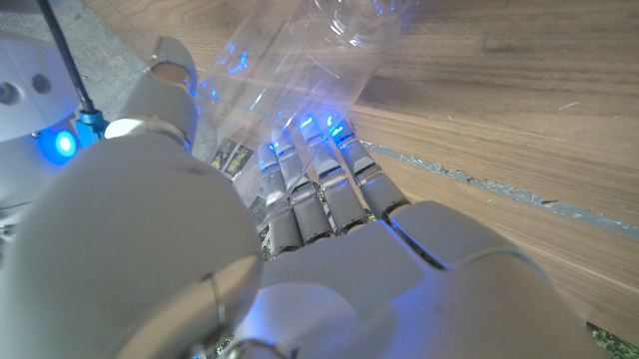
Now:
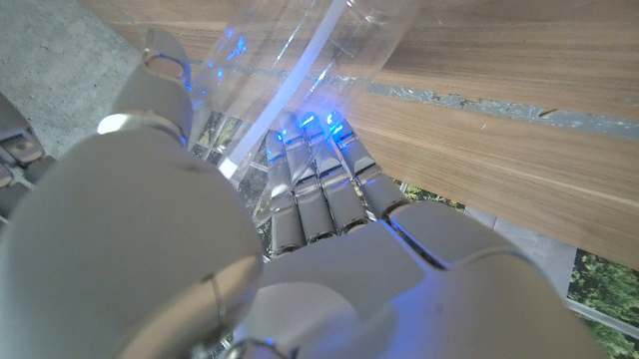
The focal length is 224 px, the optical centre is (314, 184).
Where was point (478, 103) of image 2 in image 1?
[484, 182]
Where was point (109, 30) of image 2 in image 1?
[144, 64]
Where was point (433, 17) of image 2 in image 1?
[443, 112]
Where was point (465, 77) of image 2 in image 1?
[471, 160]
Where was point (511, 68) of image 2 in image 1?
[514, 162]
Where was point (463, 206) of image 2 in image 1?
hidden
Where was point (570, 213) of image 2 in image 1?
[577, 289]
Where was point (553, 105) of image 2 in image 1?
[554, 196]
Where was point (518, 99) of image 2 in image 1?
[521, 186]
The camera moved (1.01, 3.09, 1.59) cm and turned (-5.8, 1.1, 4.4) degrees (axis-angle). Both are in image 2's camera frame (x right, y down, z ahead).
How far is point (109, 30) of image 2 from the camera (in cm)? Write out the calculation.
Match in image 1: (144, 64)
Lens distortion: small, but non-square pixels can throw off triangulation
Depth ≈ 63.8 cm
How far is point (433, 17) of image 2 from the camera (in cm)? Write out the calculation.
Match in image 1: (443, 112)
Lens distortion: small, but non-square pixels can throw off triangulation
Depth ≈ 16.0 cm
